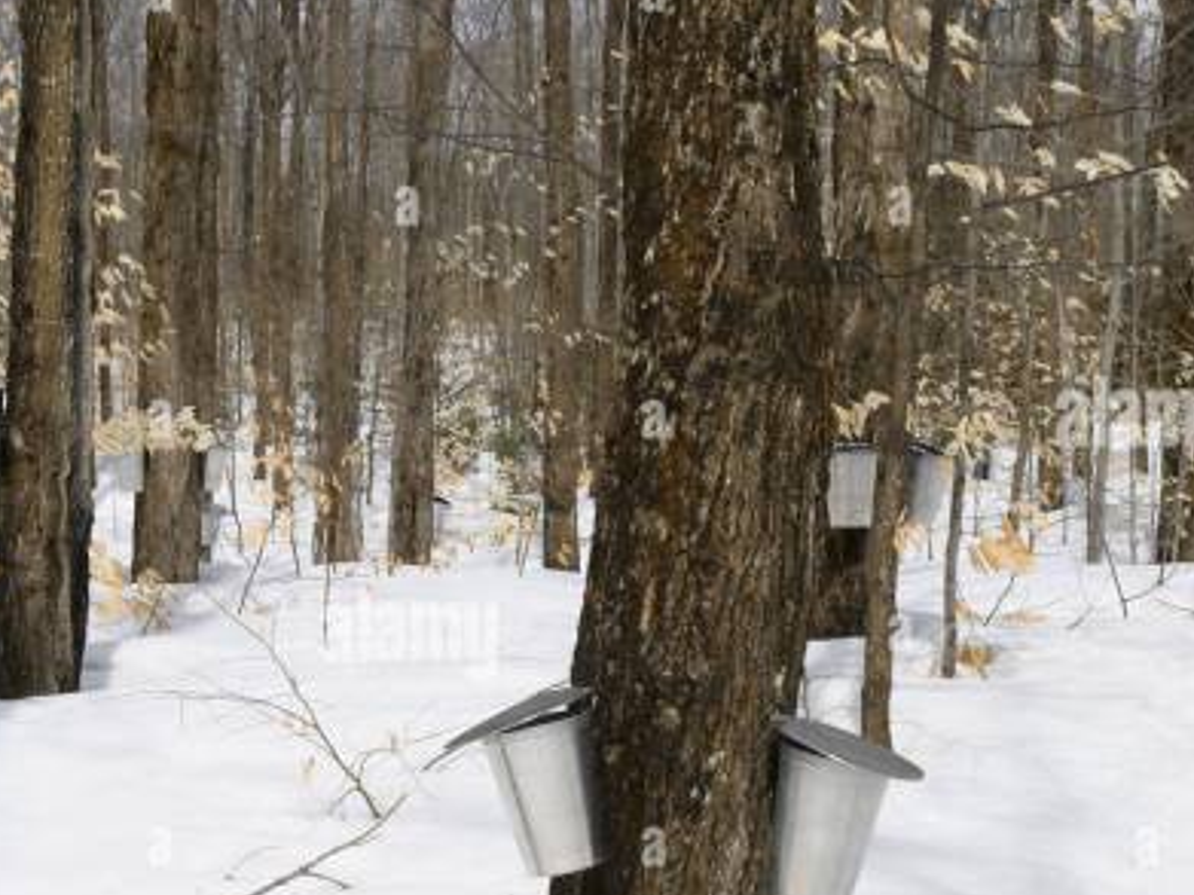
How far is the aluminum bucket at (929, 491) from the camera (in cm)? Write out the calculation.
Edge pixels: (928, 445), (923, 528)
Actual span ≈ 27.0 cm
Span in pixels = √((928 − 923)² + (528 − 445)²) = 83 px
Focal length ≈ 1780 px
Depth = focal length × actual span ÷ span in pixels = 1780 × 27.0 ÷ 83 = 579.0 cm
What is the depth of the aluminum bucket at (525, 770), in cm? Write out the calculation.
Edge pixels: (545, 687), (545, 880)
Actual span ≈ 30.3 cm
Span in pixels = 880 − 687 = 193 px
Depth = focal length × actual span ÷ span in pixels = 1780 × 30.3 ÷ 193 = 279.5 cm
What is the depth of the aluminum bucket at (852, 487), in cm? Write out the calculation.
Edge pixels: (855, 443), (848, 530)
Actual span ≈ 27.3 cm
Span in pixels = √((855 − 848)² + (530 − 443)²) = 87 px
Depth = focal length × actual span ÷ span in pixels = 1780 × 27.3 ÷ 87 = 558.6 cm
